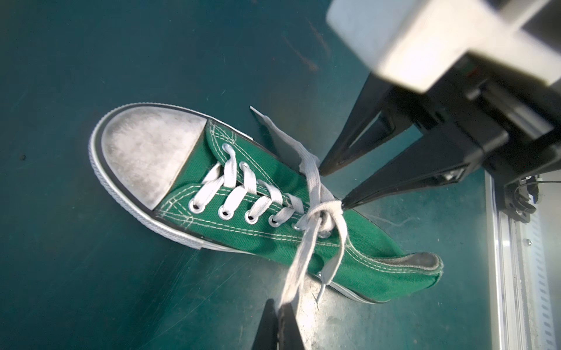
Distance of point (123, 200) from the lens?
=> Roughly 11.7 cm.
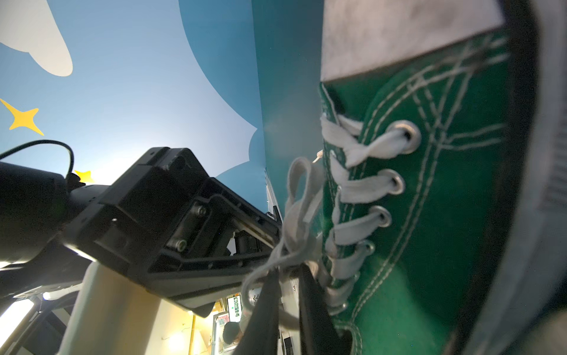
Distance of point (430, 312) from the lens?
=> Roughly 7.0 cm.
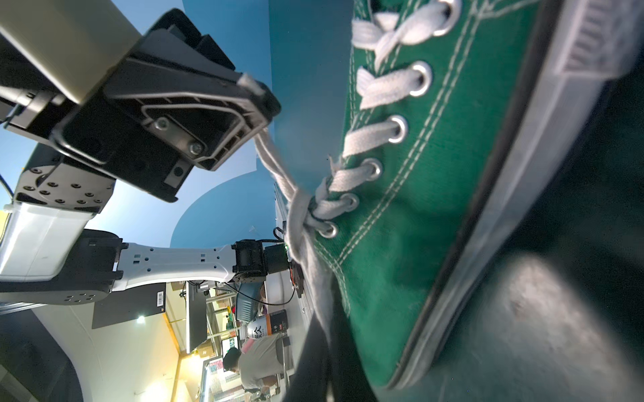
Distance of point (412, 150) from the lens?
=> Roughly 8.1 cm.
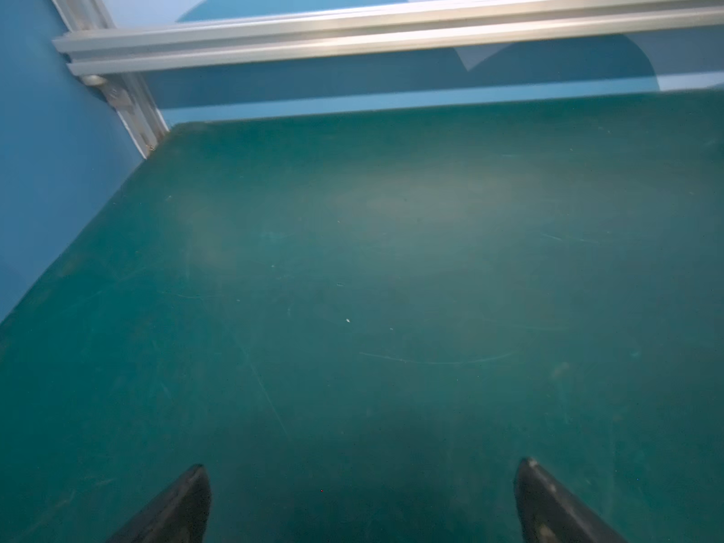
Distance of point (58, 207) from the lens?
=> Roughly 28.7 cm.
